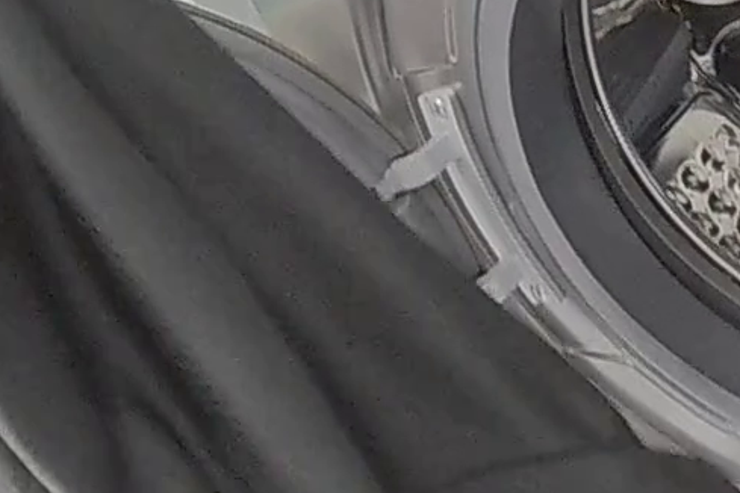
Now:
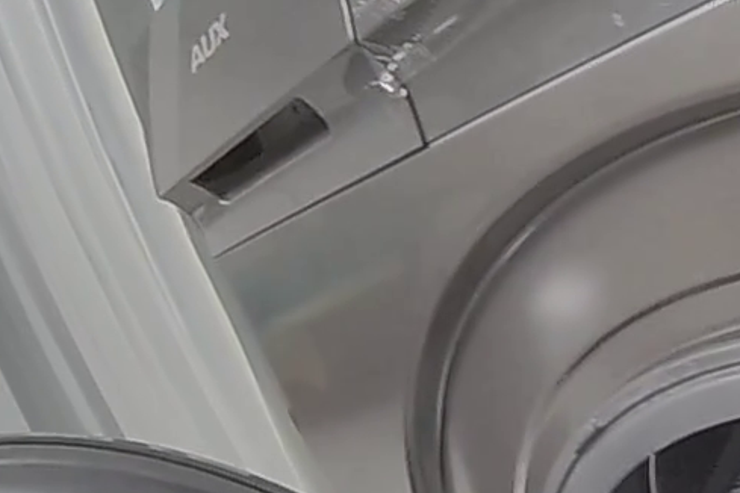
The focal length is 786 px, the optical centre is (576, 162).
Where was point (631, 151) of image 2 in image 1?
out of view
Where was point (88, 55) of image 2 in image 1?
out of view
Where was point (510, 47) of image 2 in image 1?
out of view
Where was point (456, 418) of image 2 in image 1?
out of view
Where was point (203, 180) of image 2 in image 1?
out of view
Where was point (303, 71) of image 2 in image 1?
out of view
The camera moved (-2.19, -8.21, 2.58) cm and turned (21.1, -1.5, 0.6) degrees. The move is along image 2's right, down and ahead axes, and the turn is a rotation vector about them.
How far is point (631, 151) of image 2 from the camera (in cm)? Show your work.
In image 1: out of view, so can't triangulate
Depth ≈ 21.5 cm
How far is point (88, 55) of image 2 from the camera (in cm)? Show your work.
In image 1: out of view, so can't triangulate
Depth ≈ 129.2 cm
